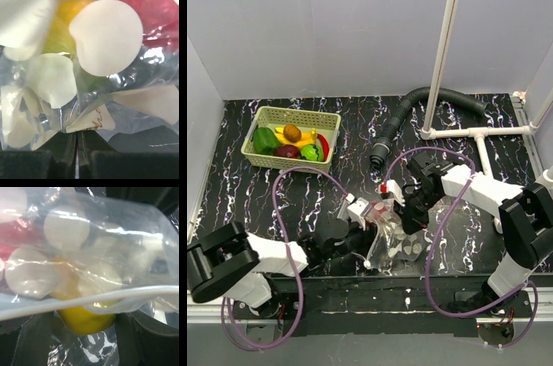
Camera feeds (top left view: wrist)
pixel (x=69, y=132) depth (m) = 0.103
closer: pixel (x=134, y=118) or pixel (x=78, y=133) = pixel (x=78, y=133)
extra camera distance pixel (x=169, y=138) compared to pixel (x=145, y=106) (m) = 0.032
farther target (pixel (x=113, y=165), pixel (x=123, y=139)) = pixel (x=123, y=139)
